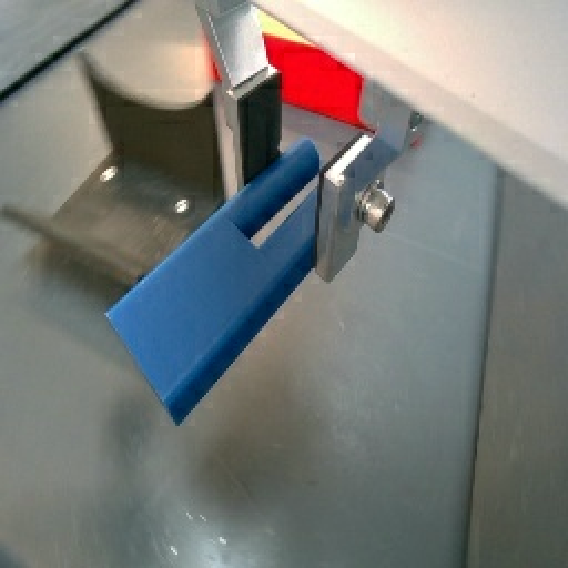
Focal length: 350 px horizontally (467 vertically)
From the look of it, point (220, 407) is twenty-one centimetres from the camera.
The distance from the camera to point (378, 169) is twelve centimetres.
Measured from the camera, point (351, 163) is twelve centimetres away.
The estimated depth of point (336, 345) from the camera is twenty-three centimetres.
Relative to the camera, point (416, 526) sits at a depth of eighteen centimetres.
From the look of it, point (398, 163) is thirty-one centimetres from the camera.
